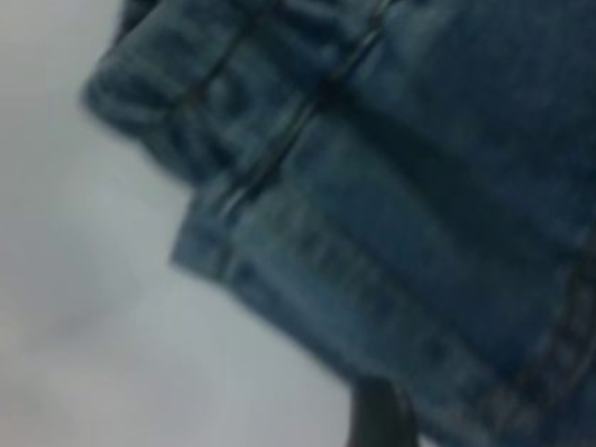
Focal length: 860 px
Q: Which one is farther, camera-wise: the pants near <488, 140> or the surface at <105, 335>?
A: surface at <105, 335>
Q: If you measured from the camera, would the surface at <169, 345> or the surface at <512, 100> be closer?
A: surface at <512, 100>
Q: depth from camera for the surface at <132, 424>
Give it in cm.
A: 26.9
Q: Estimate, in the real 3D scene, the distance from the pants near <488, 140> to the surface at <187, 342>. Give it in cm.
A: 10.7
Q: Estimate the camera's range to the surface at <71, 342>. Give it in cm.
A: 26.9
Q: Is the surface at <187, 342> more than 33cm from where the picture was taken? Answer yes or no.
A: no
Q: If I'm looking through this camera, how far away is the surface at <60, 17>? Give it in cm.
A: 25.9
